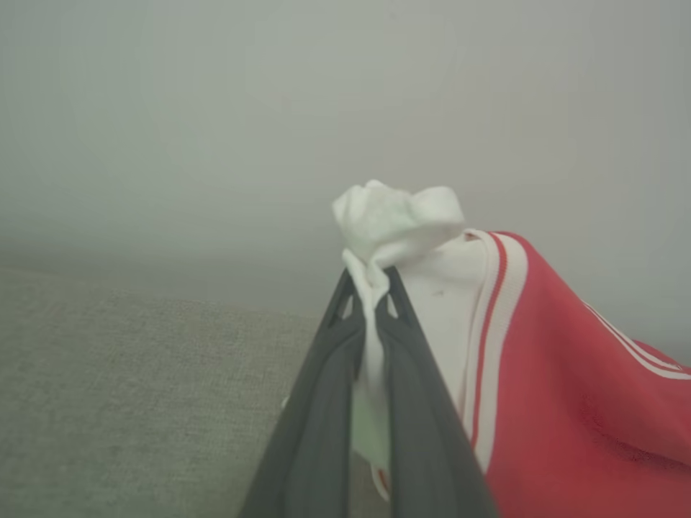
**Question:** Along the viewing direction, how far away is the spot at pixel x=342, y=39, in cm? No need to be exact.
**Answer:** 25 centimeters

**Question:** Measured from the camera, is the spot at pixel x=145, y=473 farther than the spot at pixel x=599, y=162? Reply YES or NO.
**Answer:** NO

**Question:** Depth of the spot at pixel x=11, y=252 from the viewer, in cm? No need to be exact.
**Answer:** 36 centimeters

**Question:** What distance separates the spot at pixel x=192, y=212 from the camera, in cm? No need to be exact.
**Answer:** 35 centimeters

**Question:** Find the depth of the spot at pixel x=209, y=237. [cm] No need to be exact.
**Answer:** 36 centimeters

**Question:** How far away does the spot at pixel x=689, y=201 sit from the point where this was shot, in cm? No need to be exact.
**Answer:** 31 centimeters

